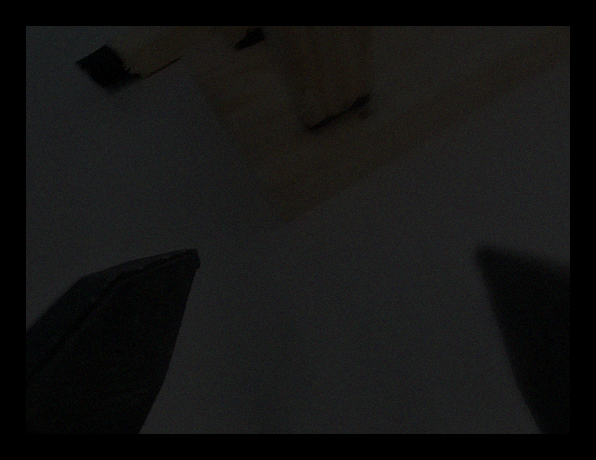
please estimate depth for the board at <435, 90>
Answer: About 162 mm.
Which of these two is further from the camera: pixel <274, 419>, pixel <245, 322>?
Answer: Pixel <245, 322>.
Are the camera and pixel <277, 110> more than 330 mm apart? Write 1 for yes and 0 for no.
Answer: 0
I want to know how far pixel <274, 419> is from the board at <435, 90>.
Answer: About 165 mm.
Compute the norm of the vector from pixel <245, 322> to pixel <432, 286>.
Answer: About 84 mm.
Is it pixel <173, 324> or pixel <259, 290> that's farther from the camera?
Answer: Pixel <259, 290>.
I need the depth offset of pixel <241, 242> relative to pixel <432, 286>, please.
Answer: About 34 mm.
